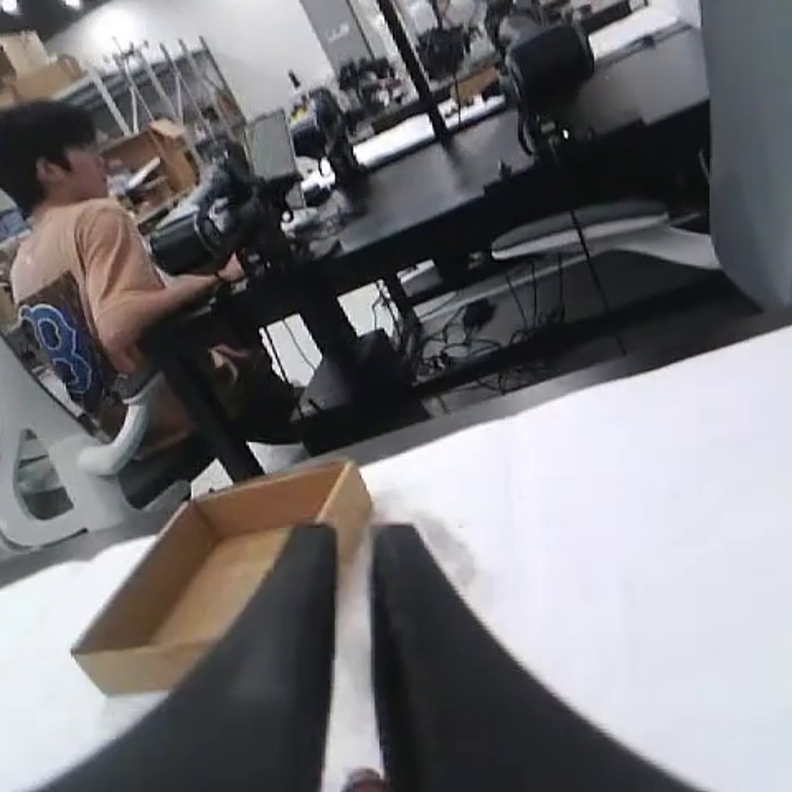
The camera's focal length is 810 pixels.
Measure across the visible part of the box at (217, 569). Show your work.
True size ~ 20.4 cm
Endpoints: (80, 662), (358, 474)
Apparent size = sqrt((358 - 80)**2 + (662 - 474)**2) = 336 px
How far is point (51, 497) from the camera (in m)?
1.805
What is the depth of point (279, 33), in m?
6.871
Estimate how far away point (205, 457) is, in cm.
190.8
